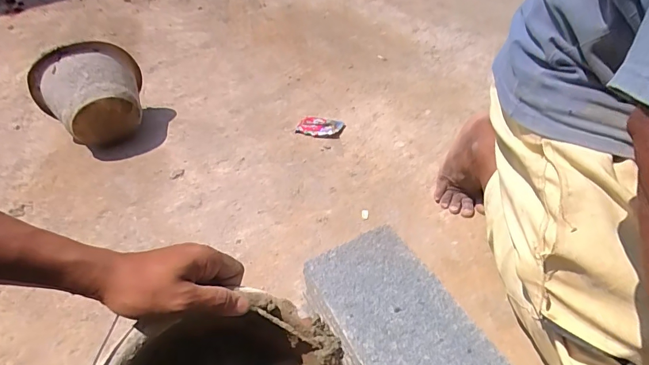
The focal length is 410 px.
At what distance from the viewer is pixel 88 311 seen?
695 mm

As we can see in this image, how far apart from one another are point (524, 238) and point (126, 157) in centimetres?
91.3

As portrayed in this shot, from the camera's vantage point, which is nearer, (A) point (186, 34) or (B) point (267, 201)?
(B) point (267, 201)

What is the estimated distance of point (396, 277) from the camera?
0.576m

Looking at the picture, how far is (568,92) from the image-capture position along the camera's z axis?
0.484 m

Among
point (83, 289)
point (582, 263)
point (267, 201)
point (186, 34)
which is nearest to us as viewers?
point (83, 289)

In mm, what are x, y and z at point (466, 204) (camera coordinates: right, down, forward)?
(275, 42, 790)

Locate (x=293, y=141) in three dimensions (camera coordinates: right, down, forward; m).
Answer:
(-0.077, -0.102, 1.014)

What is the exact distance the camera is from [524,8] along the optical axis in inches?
21.61

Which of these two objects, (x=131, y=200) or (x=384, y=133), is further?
(x=384, y=133)

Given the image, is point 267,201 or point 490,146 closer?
point 490,146

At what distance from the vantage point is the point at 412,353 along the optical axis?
1.619 feet

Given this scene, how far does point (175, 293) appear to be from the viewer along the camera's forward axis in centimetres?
34.7

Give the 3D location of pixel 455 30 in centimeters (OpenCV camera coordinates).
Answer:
(44.8, -51.9, 138.9)

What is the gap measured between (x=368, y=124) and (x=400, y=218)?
339mm

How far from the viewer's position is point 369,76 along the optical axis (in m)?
1.230

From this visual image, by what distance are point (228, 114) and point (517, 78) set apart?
0.828m

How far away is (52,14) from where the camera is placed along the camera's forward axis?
75.45 inches

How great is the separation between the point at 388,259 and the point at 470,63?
88.0cm

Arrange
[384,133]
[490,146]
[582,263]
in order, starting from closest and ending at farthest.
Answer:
[582,263]
[490,146]
[384,133]

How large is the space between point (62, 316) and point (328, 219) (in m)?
0.494

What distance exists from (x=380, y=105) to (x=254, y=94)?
37.0 centimetres

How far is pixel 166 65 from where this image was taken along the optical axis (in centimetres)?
140.4
